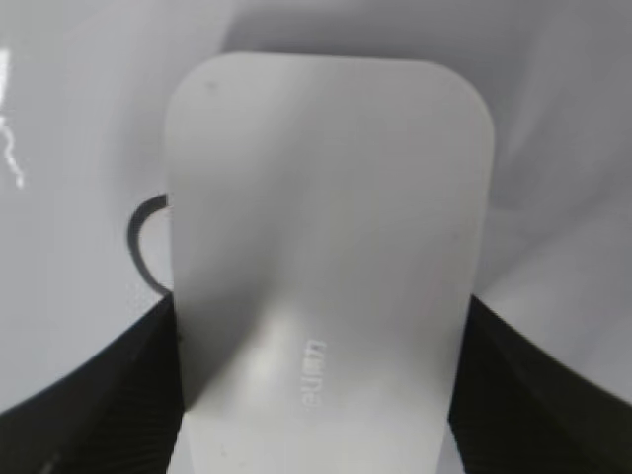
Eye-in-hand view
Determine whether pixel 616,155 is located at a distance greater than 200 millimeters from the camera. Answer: No.
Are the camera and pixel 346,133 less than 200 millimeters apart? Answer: Yes.
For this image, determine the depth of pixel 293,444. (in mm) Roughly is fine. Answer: 112 millimeters.
